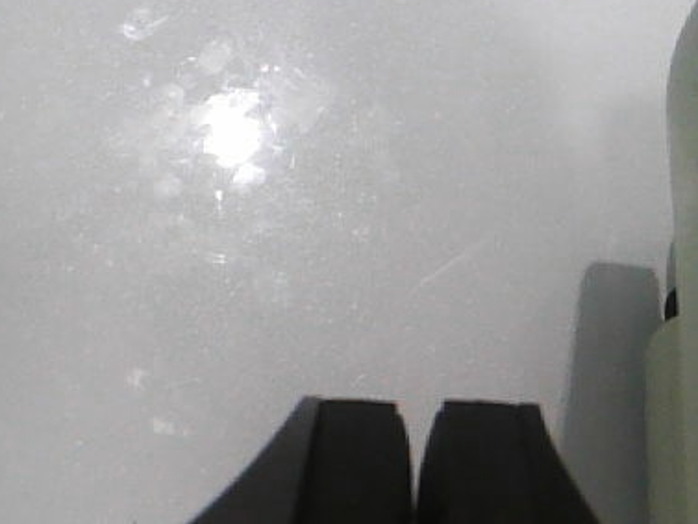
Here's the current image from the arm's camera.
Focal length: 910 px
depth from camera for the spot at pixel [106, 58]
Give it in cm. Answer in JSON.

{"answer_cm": 37.0}

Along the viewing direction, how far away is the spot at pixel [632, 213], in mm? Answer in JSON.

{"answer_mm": 386}

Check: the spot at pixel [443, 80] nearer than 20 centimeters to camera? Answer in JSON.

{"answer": false}

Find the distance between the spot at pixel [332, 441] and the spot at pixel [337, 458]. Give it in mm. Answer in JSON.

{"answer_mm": 4}

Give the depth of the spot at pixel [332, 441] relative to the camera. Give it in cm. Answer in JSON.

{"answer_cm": 10.5}

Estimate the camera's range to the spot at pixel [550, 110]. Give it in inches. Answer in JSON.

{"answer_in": 15.6}

